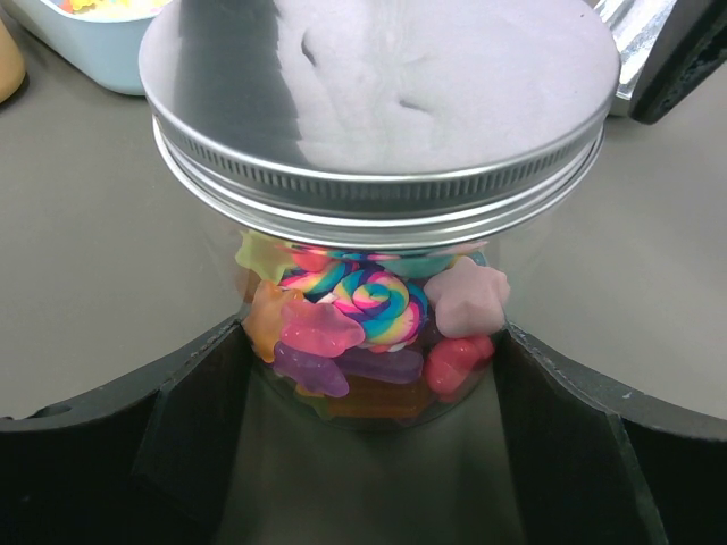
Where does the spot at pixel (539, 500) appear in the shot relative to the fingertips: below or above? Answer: Below.
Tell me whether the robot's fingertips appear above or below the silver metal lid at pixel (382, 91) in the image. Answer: Below.
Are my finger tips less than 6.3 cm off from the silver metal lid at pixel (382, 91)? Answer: No.
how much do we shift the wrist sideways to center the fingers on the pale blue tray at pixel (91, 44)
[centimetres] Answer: Left 12.9 cm.
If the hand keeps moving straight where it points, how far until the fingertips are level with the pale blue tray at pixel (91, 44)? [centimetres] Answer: 12.6 cm.
